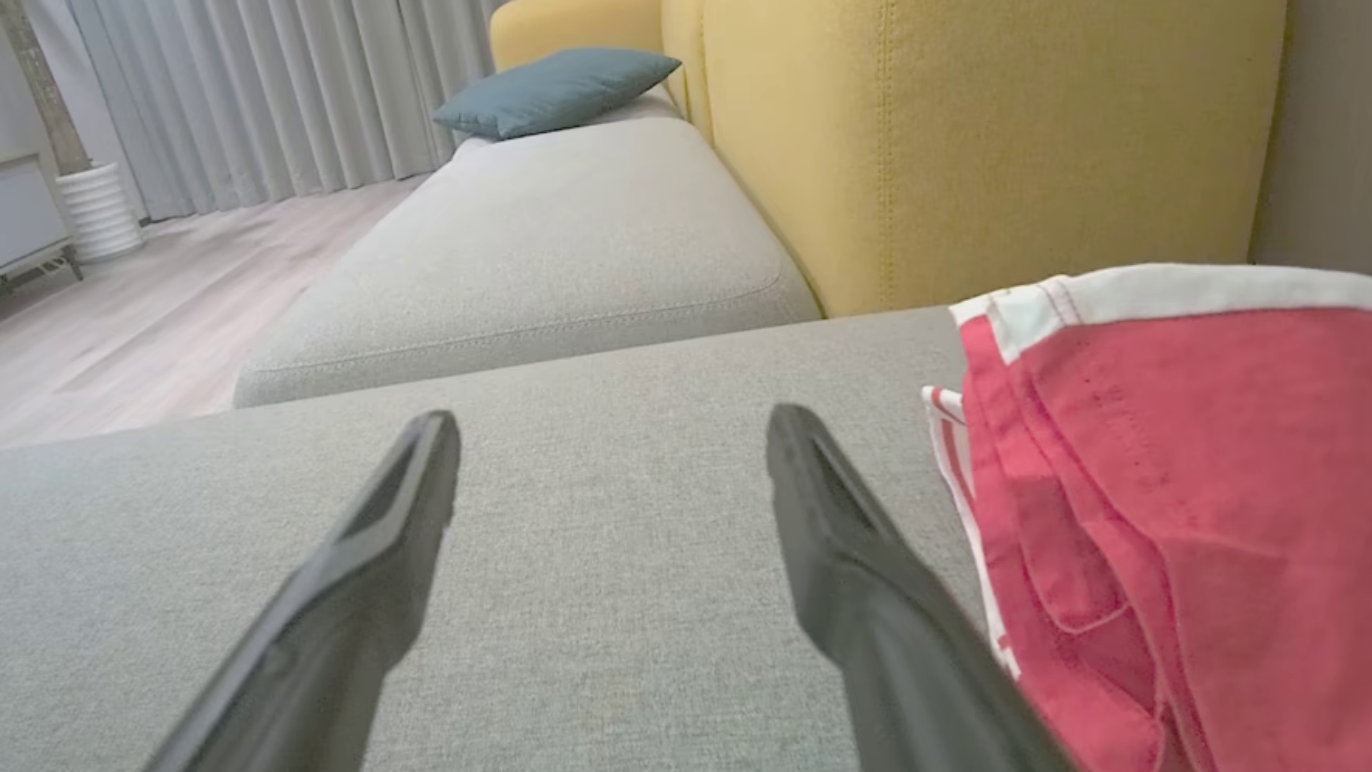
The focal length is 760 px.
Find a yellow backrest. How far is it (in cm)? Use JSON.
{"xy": [983, 51], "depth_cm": 51.4}
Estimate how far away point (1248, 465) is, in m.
0.175
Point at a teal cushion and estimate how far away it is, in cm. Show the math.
Pixel: (549, 95)
Edge pixels: (454, 128), (662, 55)
Span in the image = √((662 − 454)² + (128 − 55)²) = 220 px
Physical span ≈ 52.7 cm
Distance from the camera = focal length × physical span ÷ span in the image = 760 × 52.7 ÷ 220 = 182.1 cm
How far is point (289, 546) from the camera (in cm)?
33.3
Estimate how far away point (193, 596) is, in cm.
31.4
